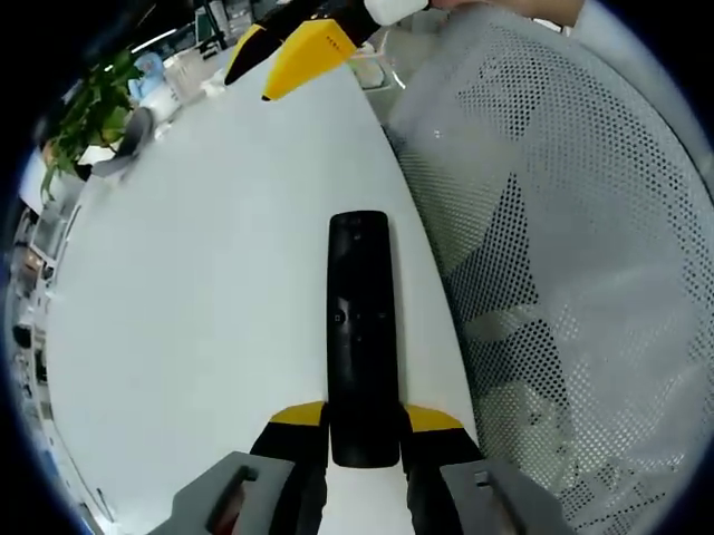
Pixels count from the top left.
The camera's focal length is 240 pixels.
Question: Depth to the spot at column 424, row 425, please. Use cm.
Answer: 8.1

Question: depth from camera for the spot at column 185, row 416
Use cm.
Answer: 12.5

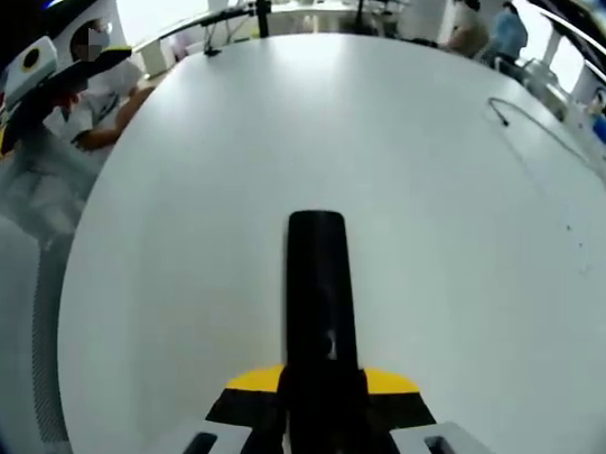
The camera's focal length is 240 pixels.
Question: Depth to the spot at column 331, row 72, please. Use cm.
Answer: 31.3

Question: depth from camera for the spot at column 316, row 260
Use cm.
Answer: 12.9

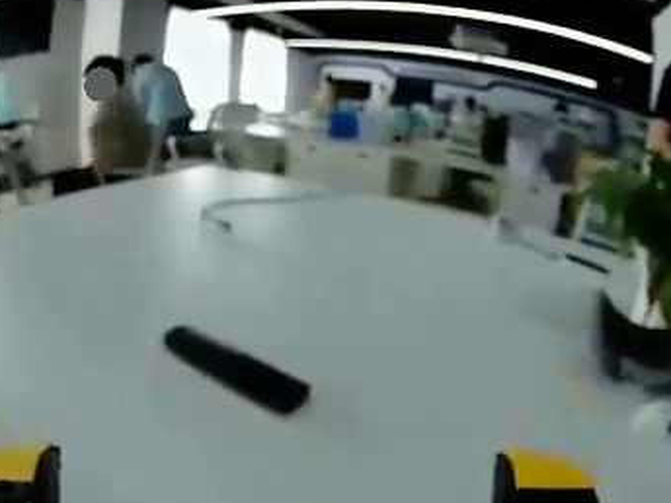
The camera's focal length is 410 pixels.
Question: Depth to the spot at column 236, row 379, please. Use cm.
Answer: 32.0

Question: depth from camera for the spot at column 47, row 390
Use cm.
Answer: 26.1

